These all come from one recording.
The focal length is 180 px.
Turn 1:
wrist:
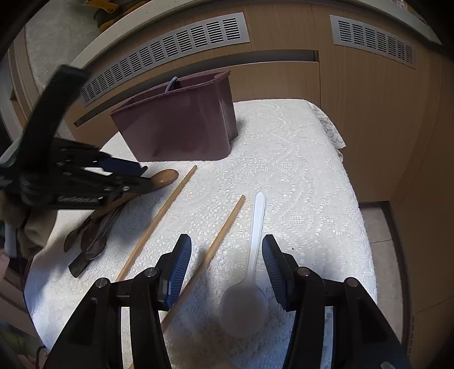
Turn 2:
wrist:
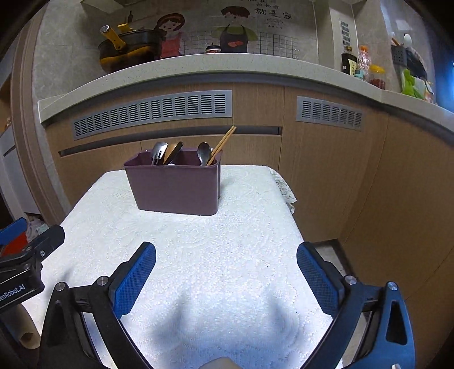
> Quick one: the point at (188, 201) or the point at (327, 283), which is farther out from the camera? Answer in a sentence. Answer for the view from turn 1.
The farther one is the point at (188, 201).
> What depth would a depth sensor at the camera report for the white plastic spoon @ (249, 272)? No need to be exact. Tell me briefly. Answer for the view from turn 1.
Around 12 centimetres.
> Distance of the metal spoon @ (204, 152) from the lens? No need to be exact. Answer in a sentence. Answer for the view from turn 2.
I'd estimate 32 centimetres.
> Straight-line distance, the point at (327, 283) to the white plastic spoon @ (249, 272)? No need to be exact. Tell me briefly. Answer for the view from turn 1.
Roughly 7 centimetres in a straight line.
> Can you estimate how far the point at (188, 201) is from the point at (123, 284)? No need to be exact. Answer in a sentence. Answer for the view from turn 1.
The distance is about 13 centimetres.
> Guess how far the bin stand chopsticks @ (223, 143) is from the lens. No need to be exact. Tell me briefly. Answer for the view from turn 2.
33 centimetres.
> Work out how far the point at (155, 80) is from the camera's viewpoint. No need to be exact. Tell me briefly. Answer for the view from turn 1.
Around 37 centimetres.
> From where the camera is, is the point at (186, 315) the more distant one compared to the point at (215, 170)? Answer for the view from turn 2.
no
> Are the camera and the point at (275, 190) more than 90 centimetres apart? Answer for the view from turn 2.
no
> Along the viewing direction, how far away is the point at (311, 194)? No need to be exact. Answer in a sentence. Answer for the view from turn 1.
The camera is 16 centimetres from the point at (311, 194).
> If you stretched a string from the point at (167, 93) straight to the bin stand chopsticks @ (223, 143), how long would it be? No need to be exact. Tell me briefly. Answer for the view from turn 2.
Best guess: 26 centimetres.
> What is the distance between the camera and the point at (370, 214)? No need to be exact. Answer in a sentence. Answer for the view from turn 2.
It's about 52 centimetres away.
